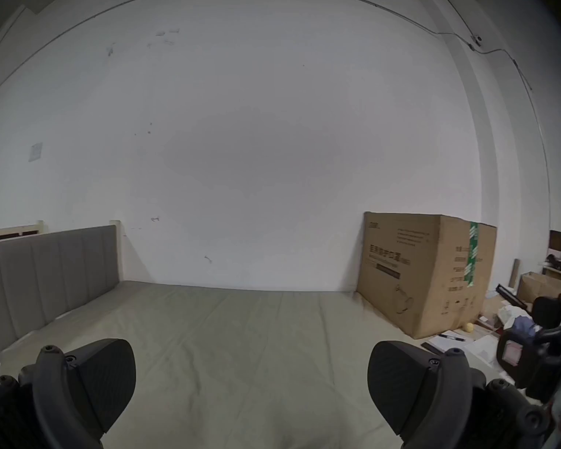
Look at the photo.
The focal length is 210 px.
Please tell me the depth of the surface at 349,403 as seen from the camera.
37.0 cm
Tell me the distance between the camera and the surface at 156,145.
105.5 cm
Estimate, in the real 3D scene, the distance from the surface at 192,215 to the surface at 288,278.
66.2 cm
